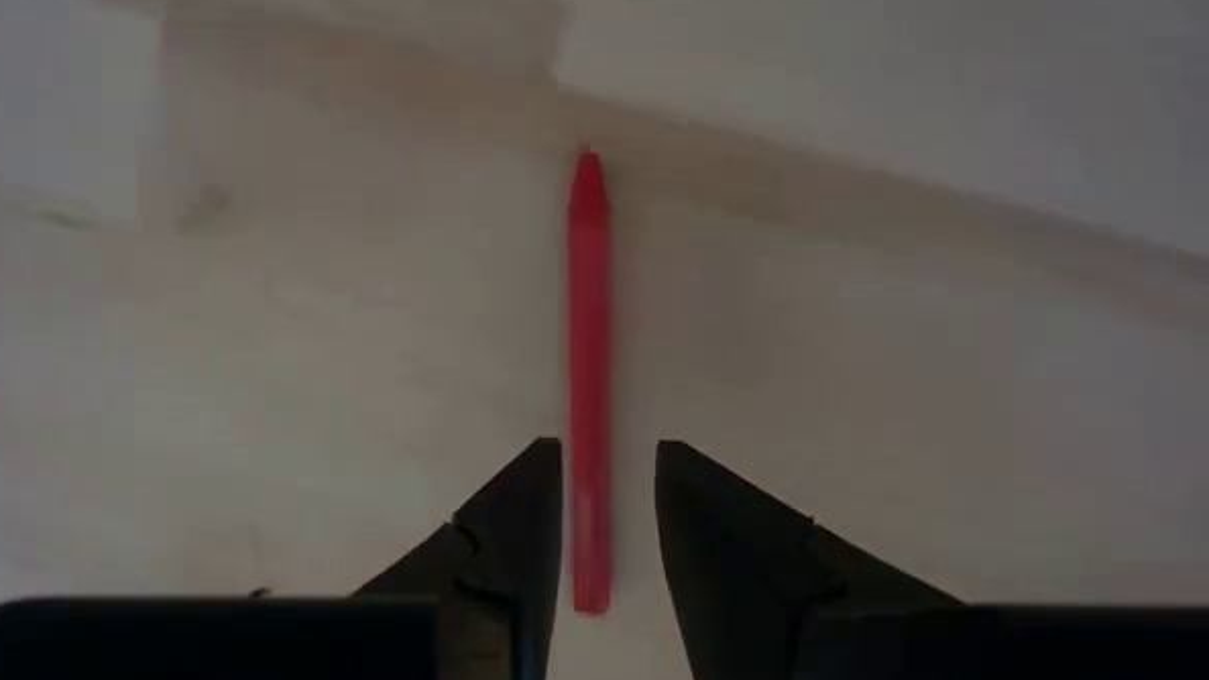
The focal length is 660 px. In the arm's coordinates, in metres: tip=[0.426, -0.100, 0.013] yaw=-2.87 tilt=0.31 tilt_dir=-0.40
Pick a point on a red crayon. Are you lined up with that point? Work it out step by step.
Red crayon: pixel (589, 375)
Spot straight below the gripper: (641, 438)
Offset right in the picture: about -0.010 m
Offset up in the picture: about 0.013 m
Picture right, in the arm's axes = (cos(yaw), sin(yaw)) = (cos(-2.87), sin(-2.87)) = (-0.963, -0.268)
Picture up, in the arm's axes = (-sin(yaw), cos(yaw)) = (0.268, -0.963)
Move = offset right * picture right + offset up * picture up = -0.010 * (-0.963, -0.268) + 0.013 * (0.268, -0.963) = (0.013, -0.010) m
New position = tip + move = (0.426, -0.100) + (0.013, -0.010) = (0.439, -0.110) m
Length of the move = sqrt(0.013^2 + (-0.010)^2) = 0.016 m
Lined up (within 0.02 m)? 0.016 < 0.02, so yes
